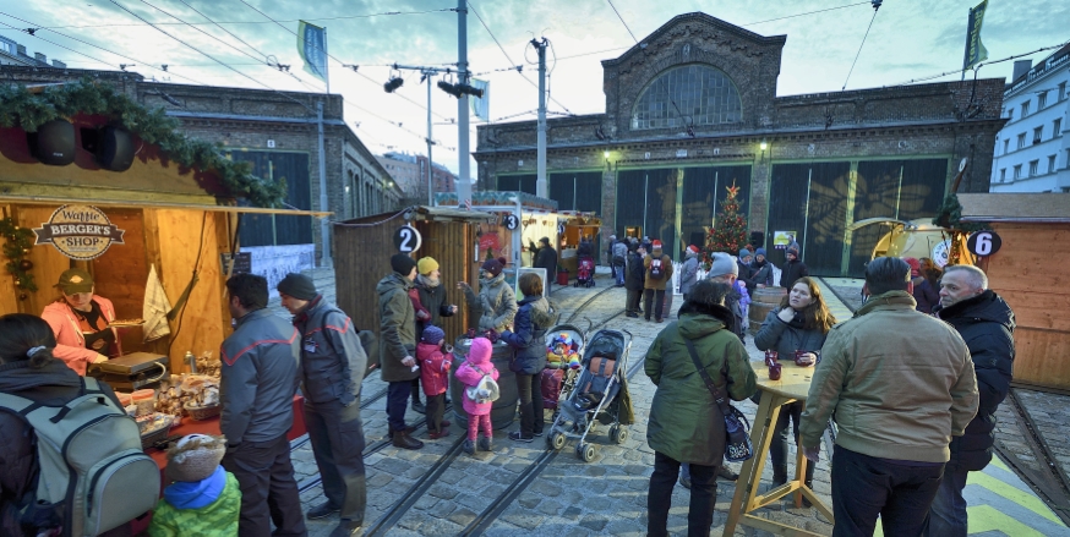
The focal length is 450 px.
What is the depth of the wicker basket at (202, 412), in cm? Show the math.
Edge pixels: (186, 412), (220, 407)
Actual size ≈ 29.4 cm
Size in the image = √((220 - 186)² + (412 - 407)²) = 34 px
Distance from the camera = focal length · actual size / size in the image = 450 · 29.4 / 34 = 389.1 cm
